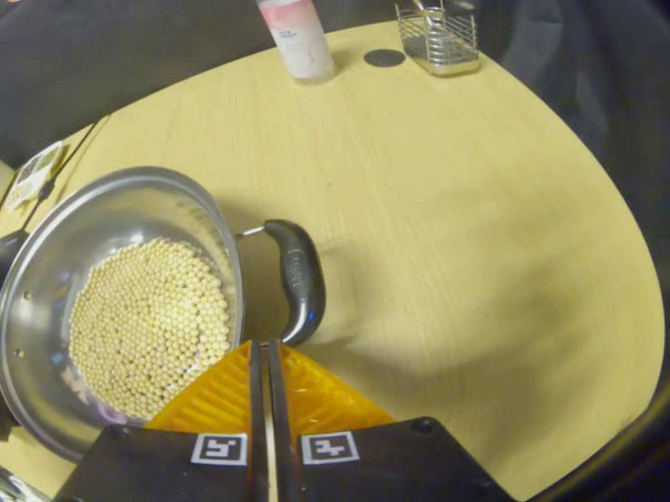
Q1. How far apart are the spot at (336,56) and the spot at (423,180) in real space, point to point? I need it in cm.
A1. Around 27.3 cm.

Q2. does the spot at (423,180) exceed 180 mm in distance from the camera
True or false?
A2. True.

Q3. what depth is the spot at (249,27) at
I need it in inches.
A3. Around 14.3 in.

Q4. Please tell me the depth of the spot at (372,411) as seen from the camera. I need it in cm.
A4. Around 9.4 cm.

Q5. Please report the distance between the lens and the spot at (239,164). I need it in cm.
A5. Around 30.1 cm.

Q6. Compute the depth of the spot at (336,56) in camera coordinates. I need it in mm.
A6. Around 368 mm.

